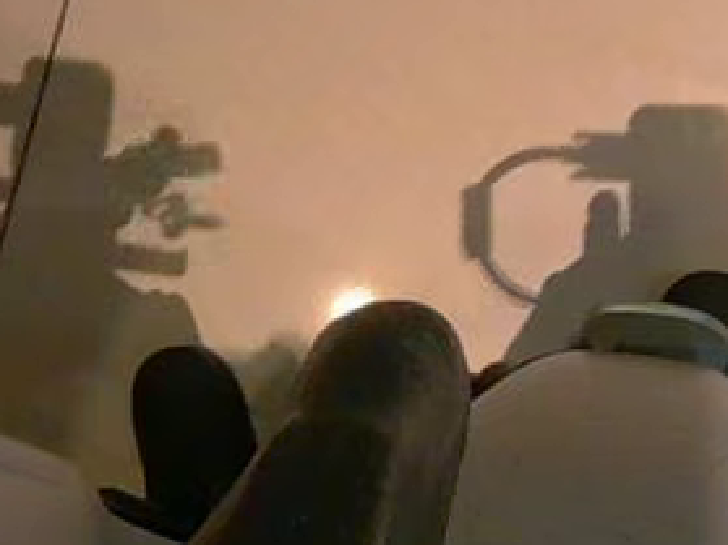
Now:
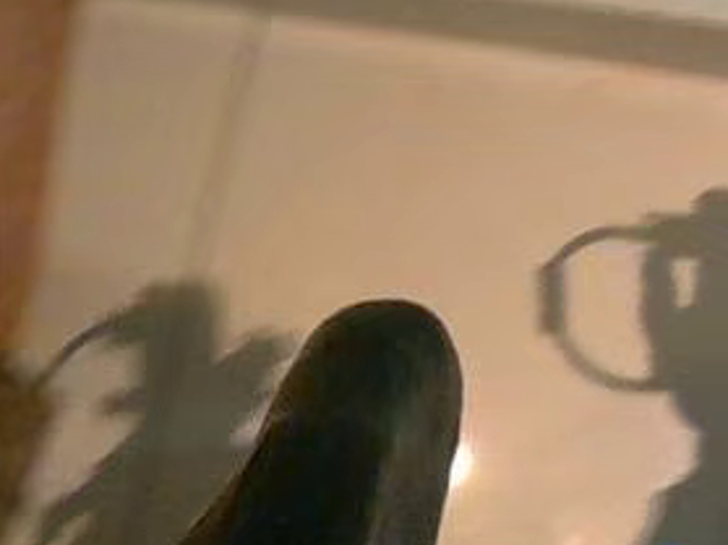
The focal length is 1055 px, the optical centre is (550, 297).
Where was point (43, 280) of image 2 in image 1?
out of view
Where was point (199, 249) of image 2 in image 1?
out of view
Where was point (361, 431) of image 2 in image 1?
on the gripper
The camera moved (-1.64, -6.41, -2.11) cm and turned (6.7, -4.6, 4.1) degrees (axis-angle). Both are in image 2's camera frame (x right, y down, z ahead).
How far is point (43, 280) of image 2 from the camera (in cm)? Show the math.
Same point in image 1: out of view, so can't triangulate
Depth ≈ 76.5 cm
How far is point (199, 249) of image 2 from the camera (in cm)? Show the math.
Same point in image 1: out of view, so can't triangulate
Depth ≈ 73.1 cm
